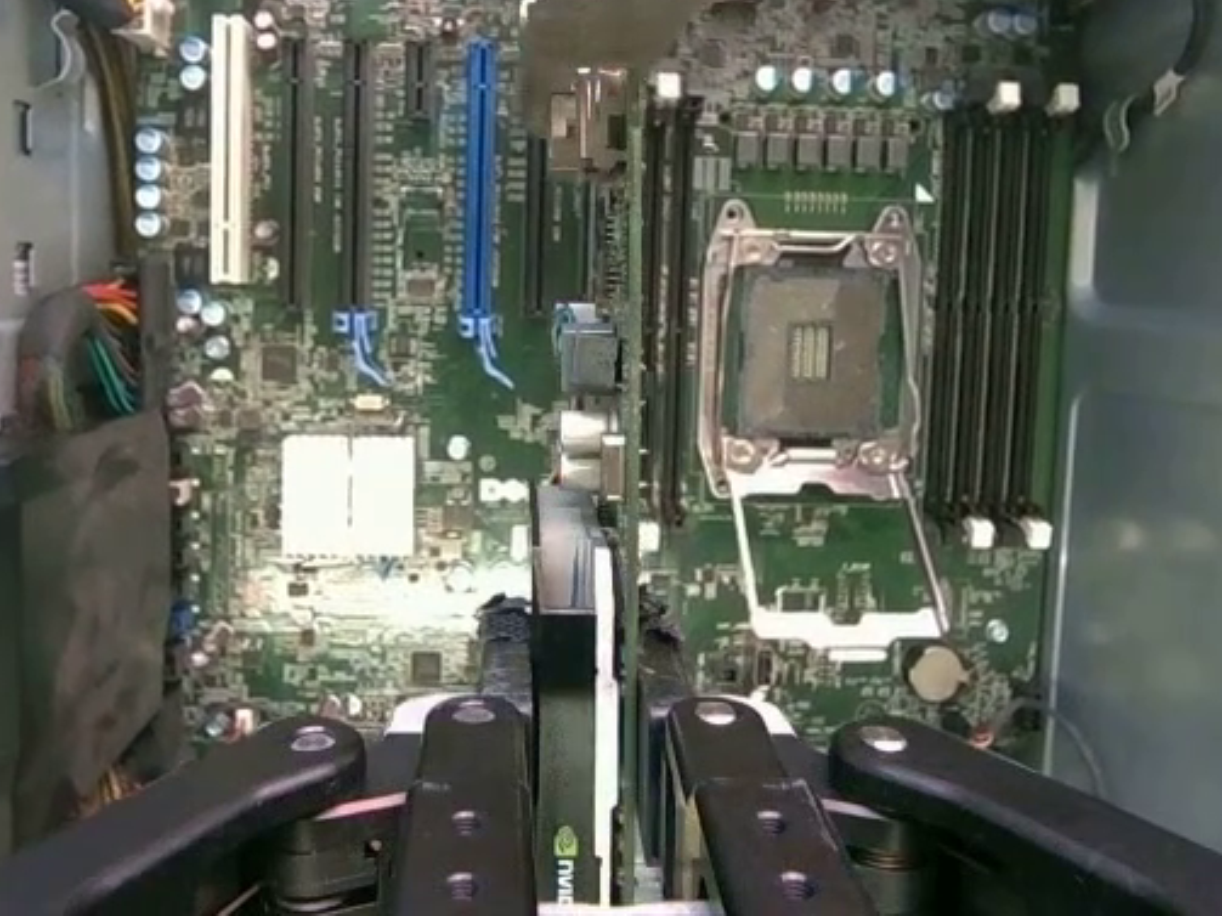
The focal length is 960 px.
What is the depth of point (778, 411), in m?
0.331
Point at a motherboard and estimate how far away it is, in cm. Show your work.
Location: (365, 392)
Opposite edges: (176, 341), (1059, 303)
Apparent size = sqrt((1059 - 176)**2 + (341 - 303)**2) = 884 px
Real size ~ 30.5 cm
Distance = focal length * real size / apparent size = 960 * 30.5 / 884 = 33.1 cm
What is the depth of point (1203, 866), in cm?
7.8
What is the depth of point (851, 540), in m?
0.338
